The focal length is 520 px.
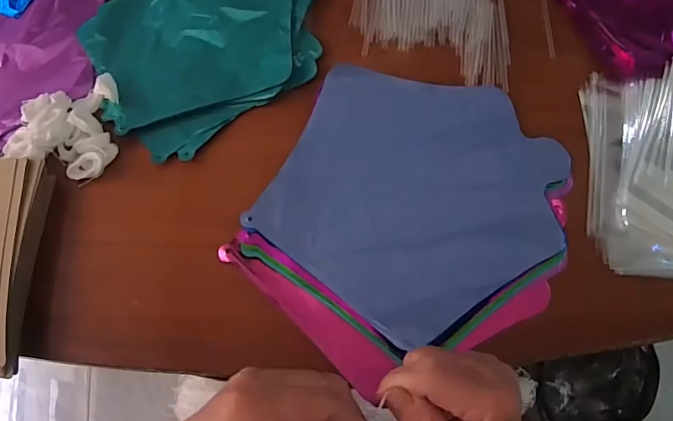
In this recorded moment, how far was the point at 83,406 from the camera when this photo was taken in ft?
3.504

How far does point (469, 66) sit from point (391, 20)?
3.54 inches

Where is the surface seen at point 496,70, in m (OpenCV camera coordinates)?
(0.154, -0.131, 0.459)

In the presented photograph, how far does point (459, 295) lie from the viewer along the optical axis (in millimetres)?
366

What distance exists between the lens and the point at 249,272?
0.379 metres

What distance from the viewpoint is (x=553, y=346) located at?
0.361 meters

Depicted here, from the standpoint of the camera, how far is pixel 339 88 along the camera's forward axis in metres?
0.440

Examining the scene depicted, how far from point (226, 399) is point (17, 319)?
0.738ft

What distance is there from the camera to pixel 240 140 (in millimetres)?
434

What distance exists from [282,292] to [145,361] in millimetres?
116

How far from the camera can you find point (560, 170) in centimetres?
41.5

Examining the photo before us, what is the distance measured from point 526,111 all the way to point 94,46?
43.2 centimetres

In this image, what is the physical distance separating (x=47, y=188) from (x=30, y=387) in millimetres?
946

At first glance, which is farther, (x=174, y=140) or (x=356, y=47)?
(x=356, y=47)

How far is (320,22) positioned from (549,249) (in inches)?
11.90

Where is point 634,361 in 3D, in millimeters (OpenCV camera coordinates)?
(576, 296, 838)

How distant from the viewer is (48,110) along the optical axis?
0.396 meters

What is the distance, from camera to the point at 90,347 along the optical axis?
35.5cm

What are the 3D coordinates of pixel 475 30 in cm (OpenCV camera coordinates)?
(13.9, -17.4, 47.1)
